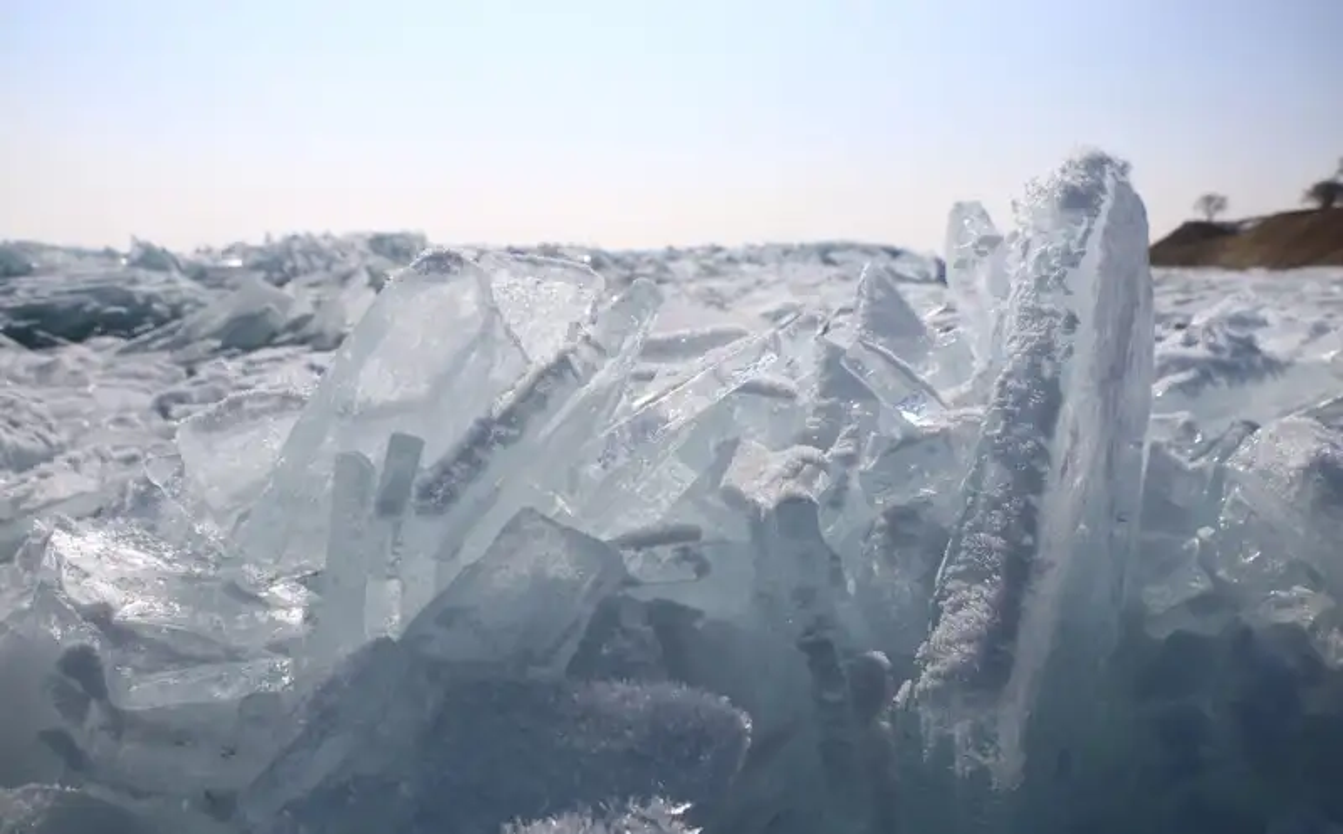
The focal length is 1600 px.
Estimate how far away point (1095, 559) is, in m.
1.77
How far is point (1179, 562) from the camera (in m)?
1.91
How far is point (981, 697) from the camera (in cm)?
161.3
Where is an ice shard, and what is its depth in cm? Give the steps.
Pixel: (1048, 485)
Endpoints: (998, 782), (1103, 158)
Apparent span = √((1103 - 998)² + (782 - 158)²) = 633 px
Actual span ≈ 70.0 cm
Depth = focal length × actual span / apparent span = 1600 × 70.0 / 633 = 176.9 cm
